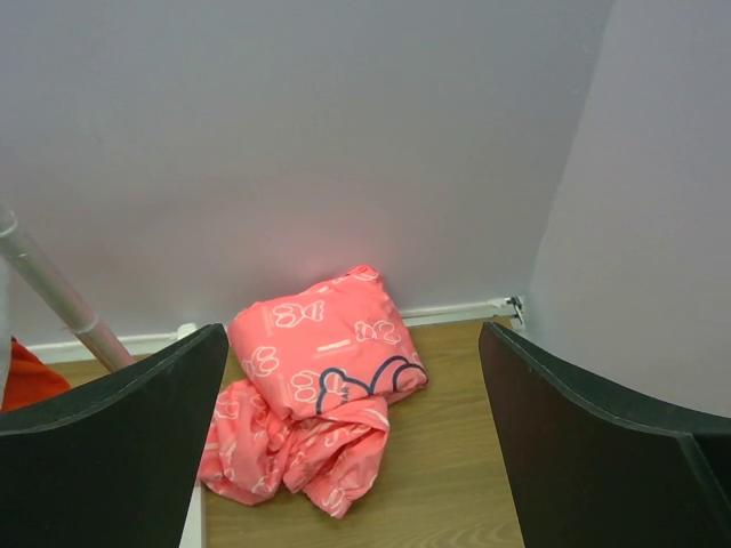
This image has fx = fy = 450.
What is the distance between the camera and pixel (489, 268)? (in centimeters) Round it. Just the number.
Answer: 69
Along the viewing direction, how far away is pixel (577, 148)? (in centimeters) Round it. Just the number.
Answer: 54
Which of pixel (318, 73) and pixel (276, 246) is at the front, depth-wise?
Answer: pixel (318, 73)
